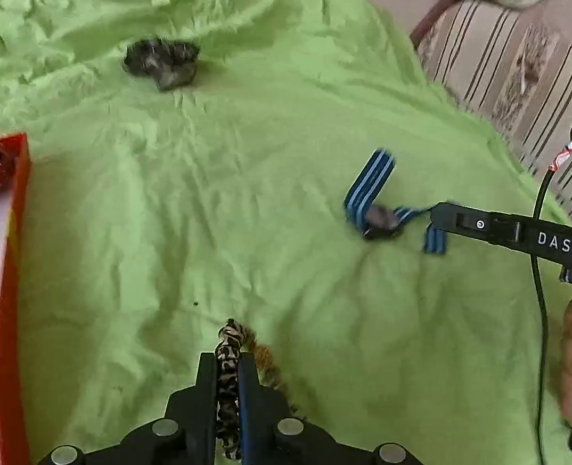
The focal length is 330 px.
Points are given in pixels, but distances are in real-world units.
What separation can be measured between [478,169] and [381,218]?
0.280m

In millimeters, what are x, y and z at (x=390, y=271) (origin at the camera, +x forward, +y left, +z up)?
(226, -75, -26)

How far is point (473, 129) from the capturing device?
1.726ft

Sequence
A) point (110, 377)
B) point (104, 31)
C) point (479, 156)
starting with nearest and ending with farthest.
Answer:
point (110, 377)
point (104, 31)
point (479, 156)

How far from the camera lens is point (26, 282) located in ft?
0.462

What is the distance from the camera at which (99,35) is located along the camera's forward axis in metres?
0.362

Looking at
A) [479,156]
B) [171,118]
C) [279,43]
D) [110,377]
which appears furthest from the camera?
[279,43]

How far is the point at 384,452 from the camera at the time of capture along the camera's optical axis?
0.215ft

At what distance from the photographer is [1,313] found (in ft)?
0.331

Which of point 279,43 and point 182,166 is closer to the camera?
point 182,166

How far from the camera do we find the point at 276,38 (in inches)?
19.33

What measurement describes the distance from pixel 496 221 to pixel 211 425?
19.5cm

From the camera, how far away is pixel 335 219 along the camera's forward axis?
25.2cm

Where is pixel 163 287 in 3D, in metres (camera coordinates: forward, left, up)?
(0.163, 0.064, -0.029)

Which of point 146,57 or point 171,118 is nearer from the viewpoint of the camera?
point 171,118

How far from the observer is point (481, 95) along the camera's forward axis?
526 millimetres

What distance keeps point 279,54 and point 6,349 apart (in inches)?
21.08

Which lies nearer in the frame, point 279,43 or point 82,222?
point 82,222

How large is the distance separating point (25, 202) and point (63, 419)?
0.166 m

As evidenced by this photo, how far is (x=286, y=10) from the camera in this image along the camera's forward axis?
0.489 metres

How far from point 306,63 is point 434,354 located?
0.457 m

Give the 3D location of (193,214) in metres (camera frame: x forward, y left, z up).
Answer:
(0.206, 0.059, 0.012)

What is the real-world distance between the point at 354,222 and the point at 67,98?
1.121ft
